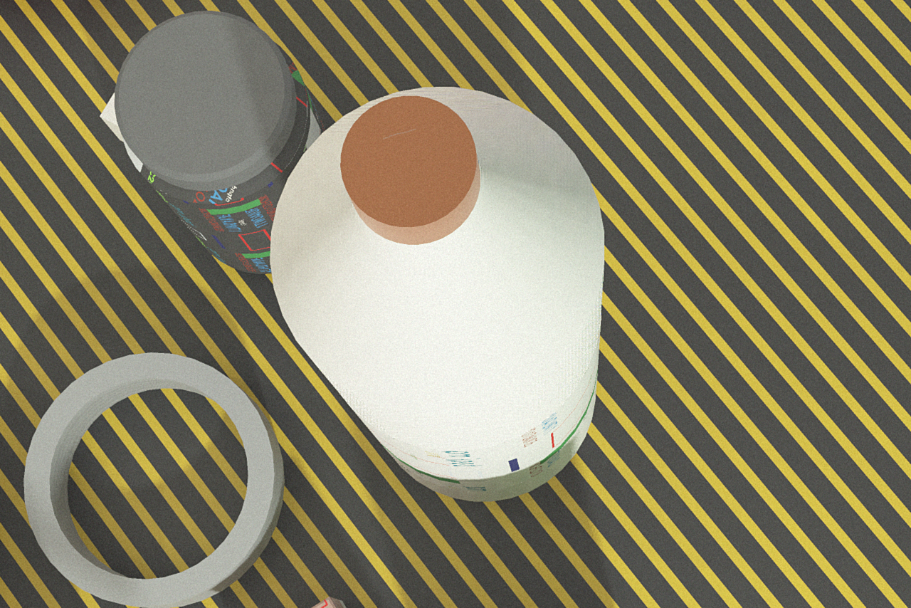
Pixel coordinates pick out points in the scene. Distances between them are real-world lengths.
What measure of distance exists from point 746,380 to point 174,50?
254 mm

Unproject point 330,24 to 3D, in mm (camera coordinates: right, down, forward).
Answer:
(-51, -115, 726)

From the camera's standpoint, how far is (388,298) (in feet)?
1.385

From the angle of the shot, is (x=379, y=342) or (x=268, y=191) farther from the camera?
(x=268, y=191)

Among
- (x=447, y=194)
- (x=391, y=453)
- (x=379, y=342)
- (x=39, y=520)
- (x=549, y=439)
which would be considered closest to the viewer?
(x=447, y=194)

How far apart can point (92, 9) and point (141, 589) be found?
243 mm

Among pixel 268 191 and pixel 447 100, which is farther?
pixel 268 191

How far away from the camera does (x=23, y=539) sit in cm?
69.1

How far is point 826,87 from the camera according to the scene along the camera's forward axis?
2.318 ft

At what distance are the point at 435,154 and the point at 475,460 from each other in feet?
0.616

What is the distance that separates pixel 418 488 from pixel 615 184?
0.471 feet

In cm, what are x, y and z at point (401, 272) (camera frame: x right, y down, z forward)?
(-1.3, -0.7, 41.3)

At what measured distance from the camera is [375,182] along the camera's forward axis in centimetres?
38.7

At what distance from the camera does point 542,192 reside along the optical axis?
436mm

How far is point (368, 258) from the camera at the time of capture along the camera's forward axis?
1.363ft

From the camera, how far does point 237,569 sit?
66.5cm

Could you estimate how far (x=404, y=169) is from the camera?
38.7 centimetres

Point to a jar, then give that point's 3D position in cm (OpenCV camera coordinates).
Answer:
(216, 128), at (-7.8, -5.8, 58.1)
